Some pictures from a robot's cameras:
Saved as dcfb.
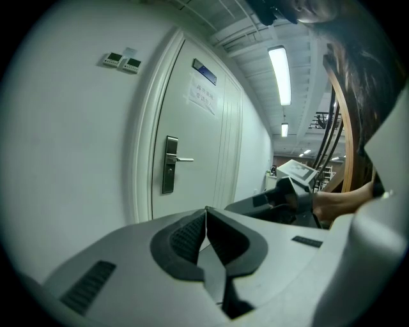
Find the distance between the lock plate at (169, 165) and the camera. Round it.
52 centimetres
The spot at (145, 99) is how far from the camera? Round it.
37 centimetres
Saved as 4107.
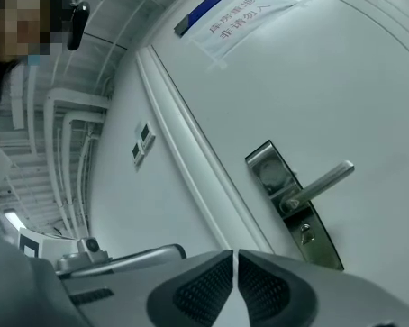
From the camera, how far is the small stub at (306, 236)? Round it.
19 centimetres
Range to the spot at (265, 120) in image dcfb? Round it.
239 centimetres
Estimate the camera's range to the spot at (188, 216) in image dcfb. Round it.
9 centimetres
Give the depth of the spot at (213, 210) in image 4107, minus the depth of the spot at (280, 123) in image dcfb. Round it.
-224 centimetres
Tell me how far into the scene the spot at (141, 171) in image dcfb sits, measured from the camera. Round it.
41 centimetres
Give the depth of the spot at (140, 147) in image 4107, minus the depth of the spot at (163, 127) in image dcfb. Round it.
12 centimetres
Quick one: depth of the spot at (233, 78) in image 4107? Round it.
32 centimetres
